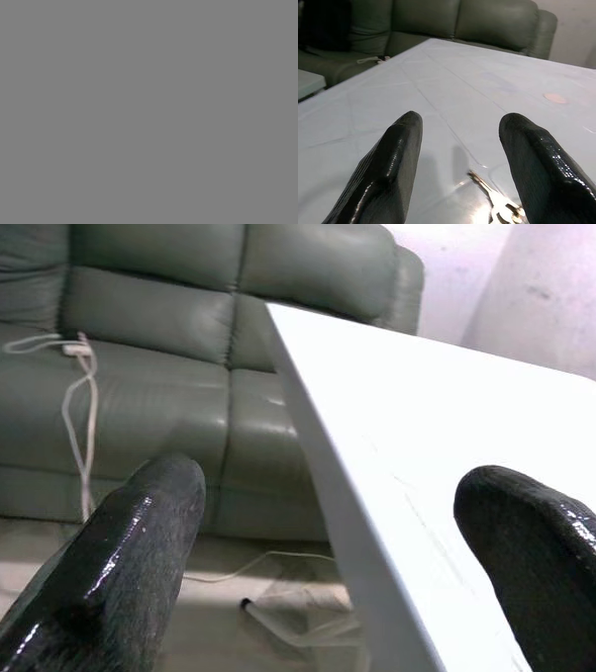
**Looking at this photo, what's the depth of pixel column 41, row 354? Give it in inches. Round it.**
36 inches

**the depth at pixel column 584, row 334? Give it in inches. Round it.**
47 inches

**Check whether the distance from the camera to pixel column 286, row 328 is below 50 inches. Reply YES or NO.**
YES

